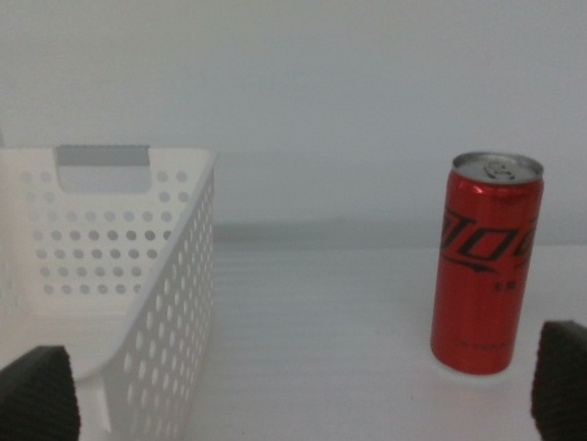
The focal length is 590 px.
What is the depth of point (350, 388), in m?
0.418
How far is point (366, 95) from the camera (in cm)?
56.4
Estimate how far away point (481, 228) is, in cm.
35.2
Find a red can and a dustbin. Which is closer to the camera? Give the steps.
Red can: pixel (487, 266), depth ≈ 36.1 cm
Dustbin: pixel (60, 260), depth ≈ 46.4 cm
Compare the depths: 36.1 < 46.4
Closer: red can
